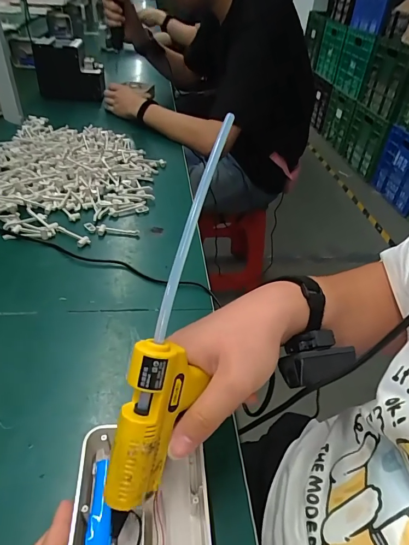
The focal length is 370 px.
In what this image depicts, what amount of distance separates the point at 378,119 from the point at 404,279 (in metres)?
2.566

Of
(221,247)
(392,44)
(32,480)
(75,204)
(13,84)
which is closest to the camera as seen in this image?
(32,480)

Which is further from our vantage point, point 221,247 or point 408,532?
point 221,247

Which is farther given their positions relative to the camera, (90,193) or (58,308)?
(90,193)

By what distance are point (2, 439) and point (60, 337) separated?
0.128 meters

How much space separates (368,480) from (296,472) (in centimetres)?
10.5

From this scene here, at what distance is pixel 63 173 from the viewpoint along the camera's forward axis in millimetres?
709

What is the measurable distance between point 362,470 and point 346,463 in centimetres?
2.0

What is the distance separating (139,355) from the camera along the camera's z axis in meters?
0.241

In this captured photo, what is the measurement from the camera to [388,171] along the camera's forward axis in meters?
2.415

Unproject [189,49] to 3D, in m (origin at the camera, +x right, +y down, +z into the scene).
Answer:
(-0.049, -0.724, 1.187)

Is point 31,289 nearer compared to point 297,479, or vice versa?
point 297,479

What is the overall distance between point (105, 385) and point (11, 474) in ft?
0.359

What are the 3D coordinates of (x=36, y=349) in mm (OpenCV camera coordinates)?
(-193, 89, 420)

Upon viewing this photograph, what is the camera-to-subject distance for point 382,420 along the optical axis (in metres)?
0.286

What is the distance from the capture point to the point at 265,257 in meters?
1.851

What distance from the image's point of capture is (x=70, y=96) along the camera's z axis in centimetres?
114.5

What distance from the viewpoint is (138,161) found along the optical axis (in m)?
0.800

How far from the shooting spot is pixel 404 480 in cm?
29.4

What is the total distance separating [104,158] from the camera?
2.552ft

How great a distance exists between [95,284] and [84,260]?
0.176 feet

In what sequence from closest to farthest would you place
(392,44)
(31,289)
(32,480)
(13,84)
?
(32,480) → (31,289) → (13,84) → (392,44)

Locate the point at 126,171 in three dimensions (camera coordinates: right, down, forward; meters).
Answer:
(-0.161, -0.208, 0.754)
